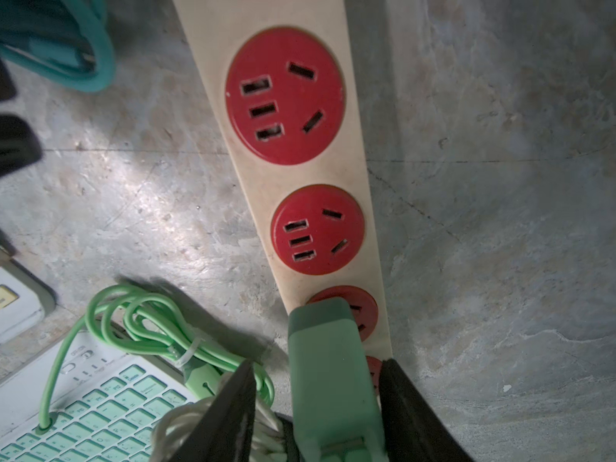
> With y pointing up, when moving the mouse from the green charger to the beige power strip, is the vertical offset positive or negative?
Positive
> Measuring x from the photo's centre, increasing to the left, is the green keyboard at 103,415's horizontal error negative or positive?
Positive
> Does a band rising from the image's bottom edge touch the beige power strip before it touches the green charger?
No
